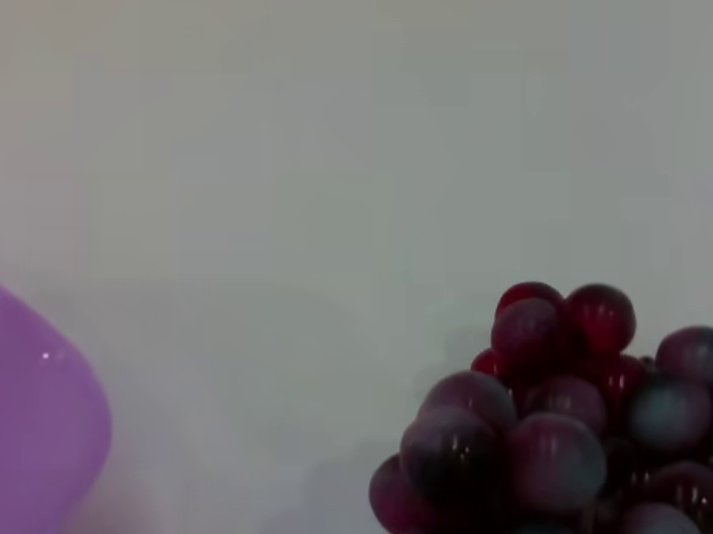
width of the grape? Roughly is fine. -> 18 mm
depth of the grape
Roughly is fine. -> 177 mm
